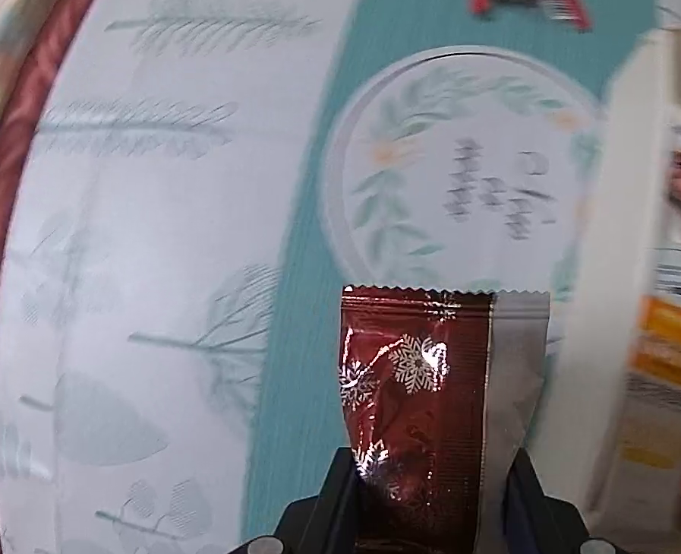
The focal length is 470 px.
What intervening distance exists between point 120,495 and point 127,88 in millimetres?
261

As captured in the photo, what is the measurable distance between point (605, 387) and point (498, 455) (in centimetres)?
12.1

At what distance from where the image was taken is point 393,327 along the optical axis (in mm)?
101

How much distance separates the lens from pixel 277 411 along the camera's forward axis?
0.838 feet

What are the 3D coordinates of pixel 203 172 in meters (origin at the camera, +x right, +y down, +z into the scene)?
(-0.084, -0.064, 0.272)

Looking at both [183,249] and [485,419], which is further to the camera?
[183,249]

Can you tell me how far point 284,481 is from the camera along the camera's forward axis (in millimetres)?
251

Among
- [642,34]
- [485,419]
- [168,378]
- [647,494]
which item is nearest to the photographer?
[485,419]

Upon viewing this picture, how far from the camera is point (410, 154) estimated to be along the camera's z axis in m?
0.27

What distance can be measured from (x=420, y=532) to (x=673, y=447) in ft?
0.47

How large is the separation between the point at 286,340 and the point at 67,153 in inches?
7.96

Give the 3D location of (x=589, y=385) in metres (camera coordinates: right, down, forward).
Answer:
(0.118, 0.050, 0.197)

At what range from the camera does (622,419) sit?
0.545ft

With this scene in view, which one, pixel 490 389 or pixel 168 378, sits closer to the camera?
pixel 490 389

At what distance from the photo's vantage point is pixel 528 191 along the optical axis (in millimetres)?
270

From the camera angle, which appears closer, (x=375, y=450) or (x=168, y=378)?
(x=375, y=450)

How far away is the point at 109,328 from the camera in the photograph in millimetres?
262

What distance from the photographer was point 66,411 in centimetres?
25.6

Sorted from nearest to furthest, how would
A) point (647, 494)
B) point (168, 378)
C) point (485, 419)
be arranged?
point (485, 419)
point (647, 494)
point (168, 378)

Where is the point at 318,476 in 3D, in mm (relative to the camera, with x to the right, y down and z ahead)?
(-15, 112, 251)

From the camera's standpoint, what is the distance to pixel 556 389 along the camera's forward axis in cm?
24.1

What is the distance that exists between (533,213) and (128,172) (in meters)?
0.25

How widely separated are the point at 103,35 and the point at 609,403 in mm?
398
